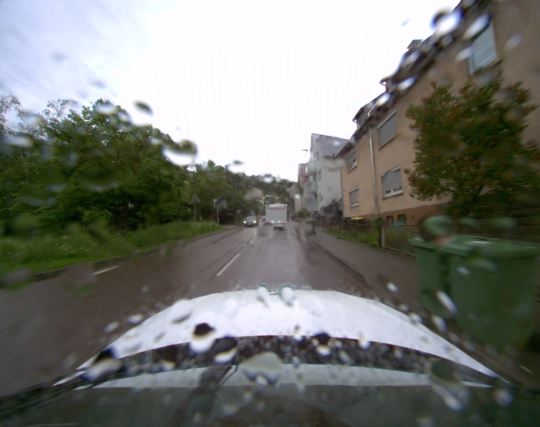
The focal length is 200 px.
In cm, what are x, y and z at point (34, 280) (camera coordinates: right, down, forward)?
(-619, 174, 522)

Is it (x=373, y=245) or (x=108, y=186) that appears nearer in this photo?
(x=373, y=245)

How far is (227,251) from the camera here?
331 inches

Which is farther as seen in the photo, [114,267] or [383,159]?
[383,159]

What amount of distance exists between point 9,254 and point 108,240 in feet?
9.86

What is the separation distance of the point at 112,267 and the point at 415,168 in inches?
359

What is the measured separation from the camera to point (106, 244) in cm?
849

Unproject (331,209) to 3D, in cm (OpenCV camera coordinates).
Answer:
(597, -31, 2101)

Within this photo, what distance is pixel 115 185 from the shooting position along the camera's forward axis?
816 cm

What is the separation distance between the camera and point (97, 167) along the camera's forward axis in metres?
8.82

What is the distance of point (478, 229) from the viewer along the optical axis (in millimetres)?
6039

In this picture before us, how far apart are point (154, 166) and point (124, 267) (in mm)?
5078

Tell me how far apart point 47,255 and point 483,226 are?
13.5 meters

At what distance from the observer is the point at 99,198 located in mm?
10272

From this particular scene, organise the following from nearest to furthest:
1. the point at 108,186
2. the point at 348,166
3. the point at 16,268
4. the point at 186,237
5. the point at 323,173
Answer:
the point at 16,268, the point at 108,186, the point at 186,237, the point at 348,166, the point at 323,173

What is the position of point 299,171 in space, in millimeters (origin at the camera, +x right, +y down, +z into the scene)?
(5721, -9100, 45923)

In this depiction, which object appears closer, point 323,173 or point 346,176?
point 346,176

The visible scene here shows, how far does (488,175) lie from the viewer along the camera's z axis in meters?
3.71

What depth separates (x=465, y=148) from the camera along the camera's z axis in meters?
4.18

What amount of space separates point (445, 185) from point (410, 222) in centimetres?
482

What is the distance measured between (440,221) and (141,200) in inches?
511

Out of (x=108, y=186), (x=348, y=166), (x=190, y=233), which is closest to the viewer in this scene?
(x=108, y=186)

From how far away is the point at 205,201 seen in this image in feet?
86.5
